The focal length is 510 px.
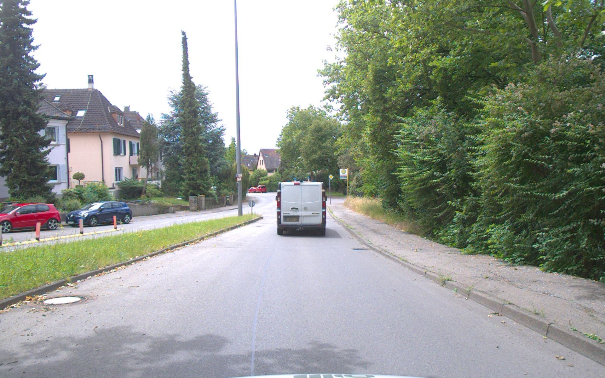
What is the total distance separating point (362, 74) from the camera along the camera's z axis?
24.7m

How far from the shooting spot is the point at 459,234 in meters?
13.9

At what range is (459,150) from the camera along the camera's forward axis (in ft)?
45.6

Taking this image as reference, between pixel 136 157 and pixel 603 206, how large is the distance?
53273 millimetres

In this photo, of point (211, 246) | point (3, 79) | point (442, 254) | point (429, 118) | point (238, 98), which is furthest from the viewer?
point (3, 79)

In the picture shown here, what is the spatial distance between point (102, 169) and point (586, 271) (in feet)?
161

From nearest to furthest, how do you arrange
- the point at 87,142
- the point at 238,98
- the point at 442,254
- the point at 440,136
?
the point at 442,254 → the point at 440,136 → the point at 238,98 → the point at 87,142

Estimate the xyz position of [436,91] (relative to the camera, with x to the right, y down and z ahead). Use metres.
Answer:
(4.58, -3.17, 17.99)

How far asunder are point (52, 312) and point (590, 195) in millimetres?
8234

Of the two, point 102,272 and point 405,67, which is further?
point 405,67

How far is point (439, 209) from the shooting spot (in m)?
16.4

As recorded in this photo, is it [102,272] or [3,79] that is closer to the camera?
[102,272]

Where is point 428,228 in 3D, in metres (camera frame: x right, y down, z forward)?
(4.34, 1.46, 18.18)

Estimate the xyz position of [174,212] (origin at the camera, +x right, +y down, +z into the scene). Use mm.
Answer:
(-11536, 2169, 44065)

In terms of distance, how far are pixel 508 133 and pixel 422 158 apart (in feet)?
17.4

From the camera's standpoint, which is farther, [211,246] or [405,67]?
[405,67]

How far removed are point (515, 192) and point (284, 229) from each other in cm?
1012

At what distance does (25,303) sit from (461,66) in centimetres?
1390

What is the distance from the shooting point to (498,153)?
1015cm

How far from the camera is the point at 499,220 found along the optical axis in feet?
38.1

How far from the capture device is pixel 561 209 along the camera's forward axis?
8.91 meters

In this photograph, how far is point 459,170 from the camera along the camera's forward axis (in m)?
13.6

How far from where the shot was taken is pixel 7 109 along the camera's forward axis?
3301cm
